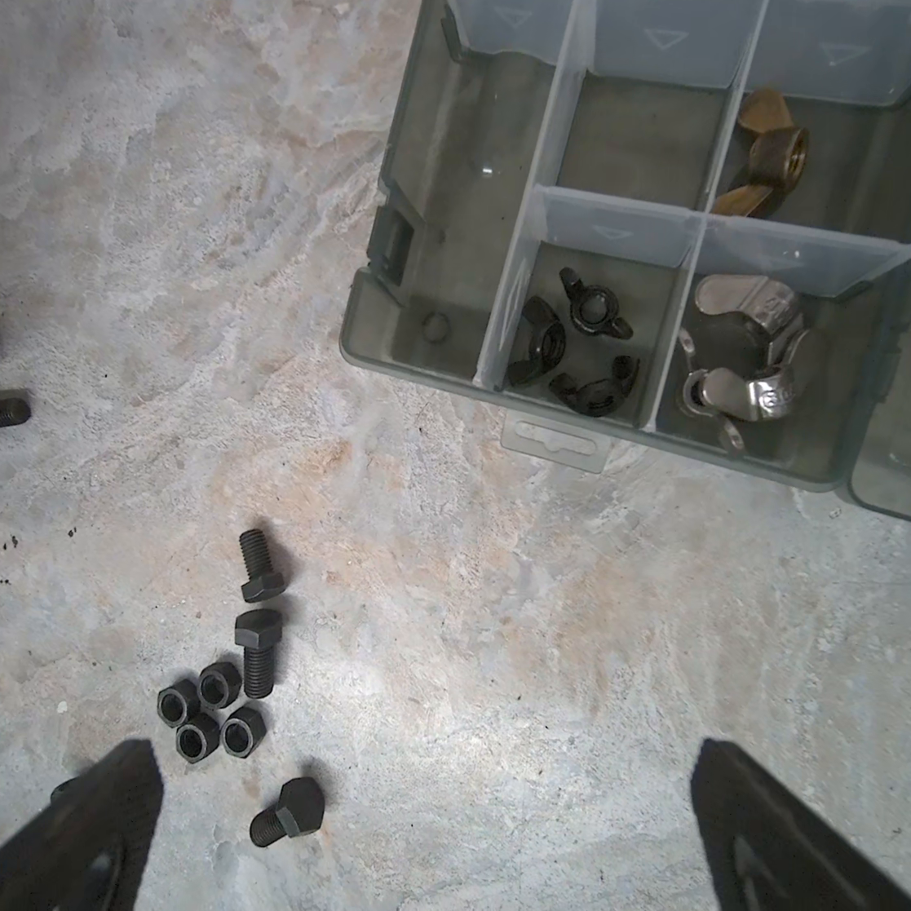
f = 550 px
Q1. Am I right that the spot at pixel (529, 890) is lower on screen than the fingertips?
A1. yes

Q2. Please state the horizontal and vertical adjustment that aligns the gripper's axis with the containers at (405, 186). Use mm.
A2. left: 5 millimeters, up: 78 millimeters

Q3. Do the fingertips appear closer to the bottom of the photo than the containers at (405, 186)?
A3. yes

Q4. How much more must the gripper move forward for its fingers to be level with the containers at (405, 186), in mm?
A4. 220 millimeters

